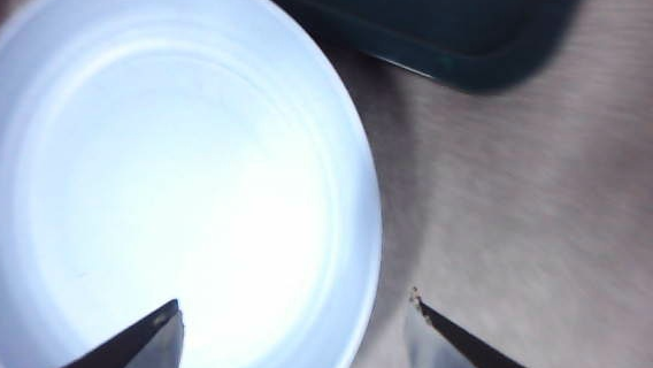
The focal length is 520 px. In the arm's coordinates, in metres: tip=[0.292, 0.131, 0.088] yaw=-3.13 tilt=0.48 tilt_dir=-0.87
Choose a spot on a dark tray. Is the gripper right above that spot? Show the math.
Dark tray: pixel (467, 13)
Spot straight below the gripper: (346, 282)
Offset right in the image ≈ 0.041 m
Offset up in the image ≈ 0.098 m
Image right, in the arm's axes = (cos(yaw), sin(yaw)) = (cos(-3.13), sin(-3.13)) = (-1.000, -0.012)
Image up, in the arm's axes = (-sin(yaw), cos(yaw)) = (0.012, -1.000)
Move = offset right × image right + offset up × image up = 0.041 × (-1.000, -0.012) + 0.098 × (0.012, -1.000) = (-0.040, -0.098) m
Target = tip + move = (0.292, 0.131) + (-0.040, -0.098) = (0.252, 0.033) m
Distance to move = √((-0.040)² + (-0.098)²) = 0.106 m
Lined up (within 0.02 m)? 0.106 ≥ 0.02, so no
